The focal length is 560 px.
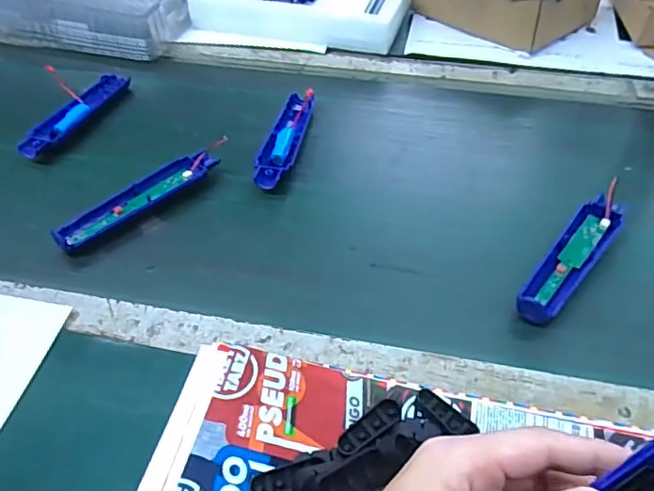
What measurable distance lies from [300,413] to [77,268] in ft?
0.891

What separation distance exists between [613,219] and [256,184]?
339 millimetres

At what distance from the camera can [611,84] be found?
70.0 cm

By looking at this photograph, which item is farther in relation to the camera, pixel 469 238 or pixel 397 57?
pixel 397 57

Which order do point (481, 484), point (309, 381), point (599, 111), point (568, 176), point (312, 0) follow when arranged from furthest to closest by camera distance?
point (312, 0) > point (599, 111) > point (568, 176) > point (309, 381) > point (481, 484)

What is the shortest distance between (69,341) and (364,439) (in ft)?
0.800

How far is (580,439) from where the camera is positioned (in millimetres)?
229

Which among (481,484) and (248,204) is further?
(248,204)

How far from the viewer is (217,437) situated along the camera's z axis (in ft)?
1.204

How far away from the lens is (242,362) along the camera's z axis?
40.0 centimetres

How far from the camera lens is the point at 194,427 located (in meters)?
0.372

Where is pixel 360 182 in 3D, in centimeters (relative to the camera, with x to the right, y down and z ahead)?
(3.5, -6.5, 57.9)

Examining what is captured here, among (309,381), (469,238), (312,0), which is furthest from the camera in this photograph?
(312,0)

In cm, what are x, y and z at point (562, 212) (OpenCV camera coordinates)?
(22.9, -3.2, 54.3)

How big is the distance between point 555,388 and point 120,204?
0.415 meters

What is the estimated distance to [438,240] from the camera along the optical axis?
519 mm

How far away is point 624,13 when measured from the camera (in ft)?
2.600

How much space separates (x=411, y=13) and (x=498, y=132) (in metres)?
0.307

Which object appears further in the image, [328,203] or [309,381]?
[328,203]

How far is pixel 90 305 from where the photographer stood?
0.459 m

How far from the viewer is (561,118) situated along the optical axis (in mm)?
676

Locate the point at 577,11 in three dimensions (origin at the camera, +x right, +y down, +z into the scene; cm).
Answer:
(34.4, -32.1, 77.1)

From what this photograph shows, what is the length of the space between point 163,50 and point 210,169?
28.6 centimetres
